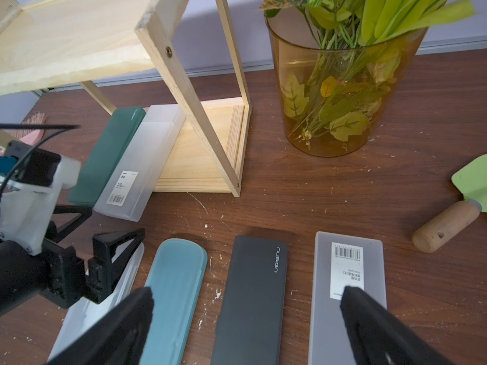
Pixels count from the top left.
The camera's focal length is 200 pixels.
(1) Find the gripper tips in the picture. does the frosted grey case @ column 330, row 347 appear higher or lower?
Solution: The frosted grey case @ column 330, row 347 is lower in the picture.
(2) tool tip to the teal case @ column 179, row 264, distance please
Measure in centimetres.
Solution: Something like 21.4 cm.
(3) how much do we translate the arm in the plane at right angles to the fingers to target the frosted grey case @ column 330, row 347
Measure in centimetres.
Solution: The move is 9.1 cm to the right and 13.8 cm down.
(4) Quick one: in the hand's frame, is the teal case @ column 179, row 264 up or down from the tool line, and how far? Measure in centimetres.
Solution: The gripper's vertical error to the teal case @ column 179, row 264, expressed in its own frame, is 13.5 cm down.
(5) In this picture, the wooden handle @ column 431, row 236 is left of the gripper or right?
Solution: From what I can see, right.
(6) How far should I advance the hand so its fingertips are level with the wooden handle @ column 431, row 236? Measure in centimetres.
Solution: About 10.6 cm.
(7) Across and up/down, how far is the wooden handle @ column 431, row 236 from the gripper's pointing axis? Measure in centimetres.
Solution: The alignment correction needed for the wooden handle @ column 431, row 236 in the tool frame is 20.1 cm to the right and 5.3 cm down.
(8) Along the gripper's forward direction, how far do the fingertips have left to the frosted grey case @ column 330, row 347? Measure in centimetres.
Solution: That'd be 5.1 cm.
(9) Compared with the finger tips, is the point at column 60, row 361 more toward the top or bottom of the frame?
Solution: The point at column 60, row 361 is closer to the bottom edge than the finger tips.
